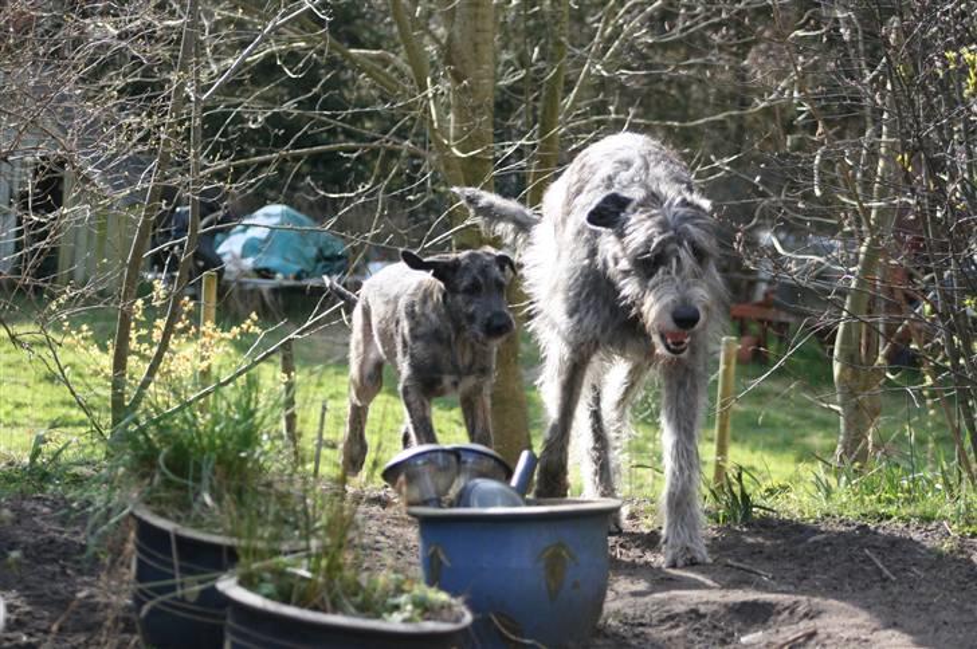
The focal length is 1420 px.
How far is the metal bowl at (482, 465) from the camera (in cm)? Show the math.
Endpoints: (458, 468), (513, 470)
Real size ≈ 20.7 cm
Size in the image = sqrt((513 - 458)^2 + (470 - 468)^2) = 55 px
Distance = focal length * real size / size in the image = 1420 * 20.7 / 55 = 534.4 cm
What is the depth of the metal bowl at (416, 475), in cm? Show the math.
Endpoints: (381, 475), (458, 475)
Real size ≈ 28.2 cm
Size in the image = 458 - 381 = 77 px
Distance = focal length * real size / size in the image = 1420 * 28.2 / 77 = 520.1 cm
